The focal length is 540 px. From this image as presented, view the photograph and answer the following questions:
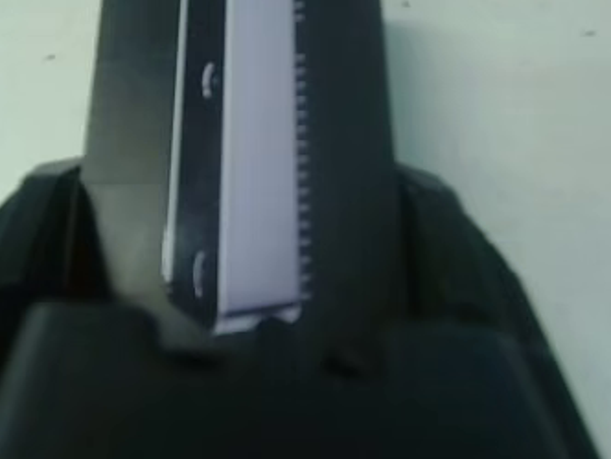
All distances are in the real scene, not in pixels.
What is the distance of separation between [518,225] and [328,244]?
60 mm

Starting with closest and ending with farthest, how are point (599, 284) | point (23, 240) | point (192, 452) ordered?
point (192, 452), point (23, 240), point (599, 284)

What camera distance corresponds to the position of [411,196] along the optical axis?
0.317 feet

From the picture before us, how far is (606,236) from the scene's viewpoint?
0.434 feet

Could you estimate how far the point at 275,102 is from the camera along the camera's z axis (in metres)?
0.097

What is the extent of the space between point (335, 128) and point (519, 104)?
0.066 metres

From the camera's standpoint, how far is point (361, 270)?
8.9cm

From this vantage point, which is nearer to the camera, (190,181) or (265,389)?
(265,389)

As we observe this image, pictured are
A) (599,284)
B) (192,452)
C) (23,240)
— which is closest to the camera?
(192,452)

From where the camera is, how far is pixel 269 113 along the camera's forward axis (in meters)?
0.096

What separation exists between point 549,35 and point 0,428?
152 mm

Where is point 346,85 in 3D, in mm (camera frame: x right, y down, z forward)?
(7, -26, 99)

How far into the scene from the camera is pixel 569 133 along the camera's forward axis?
0.140m

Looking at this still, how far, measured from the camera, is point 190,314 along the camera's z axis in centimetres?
8.5

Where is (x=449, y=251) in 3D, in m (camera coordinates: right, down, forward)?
(0.022, 0.003, 0.086)

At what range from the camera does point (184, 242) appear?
0.088 meters

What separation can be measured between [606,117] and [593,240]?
33 millimetres

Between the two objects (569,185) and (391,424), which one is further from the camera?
(569,185)

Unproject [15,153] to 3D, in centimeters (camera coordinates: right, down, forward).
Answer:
(-7.5, -1.9, 13.1)

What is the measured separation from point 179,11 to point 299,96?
30 millimetres

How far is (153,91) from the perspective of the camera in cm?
9.8

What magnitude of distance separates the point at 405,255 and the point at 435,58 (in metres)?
0.073

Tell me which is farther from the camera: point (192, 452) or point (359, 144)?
point (359, 144)
